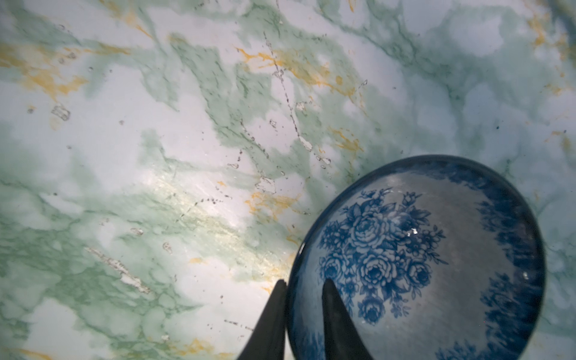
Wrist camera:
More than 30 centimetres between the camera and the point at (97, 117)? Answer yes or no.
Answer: No.
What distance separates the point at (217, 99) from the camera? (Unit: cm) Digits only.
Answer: 12.3
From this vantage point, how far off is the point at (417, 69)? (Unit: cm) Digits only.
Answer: 13.6
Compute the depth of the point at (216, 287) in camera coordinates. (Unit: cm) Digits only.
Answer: 13.6
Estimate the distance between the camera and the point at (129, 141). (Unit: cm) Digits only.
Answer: 12.0
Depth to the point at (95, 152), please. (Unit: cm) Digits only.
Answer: 11.9
